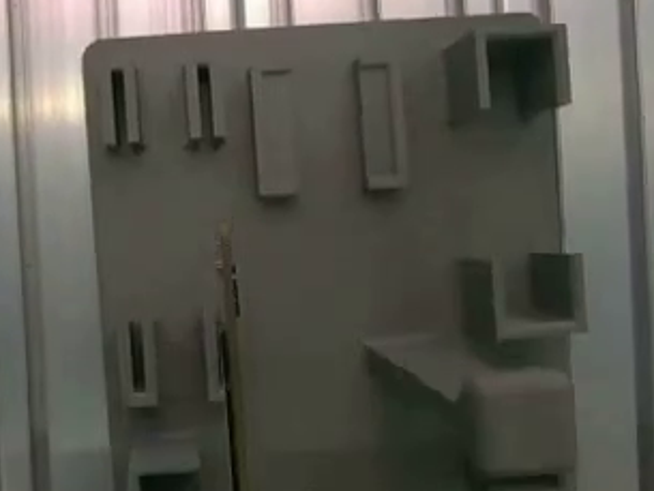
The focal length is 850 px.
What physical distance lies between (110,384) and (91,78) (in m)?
0.13

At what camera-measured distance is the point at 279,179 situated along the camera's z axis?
1.208ft

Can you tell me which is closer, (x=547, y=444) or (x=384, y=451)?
(x=547, y=444)

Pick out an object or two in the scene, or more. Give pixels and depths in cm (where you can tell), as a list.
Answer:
- stick (234, 350)
- plate (412, 198): 38.7 cm

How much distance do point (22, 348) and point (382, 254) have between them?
0.17 m

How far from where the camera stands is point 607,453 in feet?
1.35

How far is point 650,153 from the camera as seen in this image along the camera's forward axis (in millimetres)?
414

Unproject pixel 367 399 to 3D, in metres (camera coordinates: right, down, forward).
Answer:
(0.017, 0.069, 0.387)

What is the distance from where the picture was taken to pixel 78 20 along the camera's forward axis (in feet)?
1.21

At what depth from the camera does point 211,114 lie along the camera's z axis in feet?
1.17

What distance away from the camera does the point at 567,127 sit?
40.7cm

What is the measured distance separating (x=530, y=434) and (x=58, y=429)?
21.3 cm

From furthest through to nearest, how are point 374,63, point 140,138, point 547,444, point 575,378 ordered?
point 575,378 → point 374,63 → point 140,138 → point 547,444

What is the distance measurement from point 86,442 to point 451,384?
17.6cm

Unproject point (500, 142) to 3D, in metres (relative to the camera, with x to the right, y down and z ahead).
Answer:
(0.076, -0.046, 0.394)

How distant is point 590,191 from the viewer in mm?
409

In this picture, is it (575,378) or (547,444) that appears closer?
(547,444)

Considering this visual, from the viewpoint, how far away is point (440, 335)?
0.39m
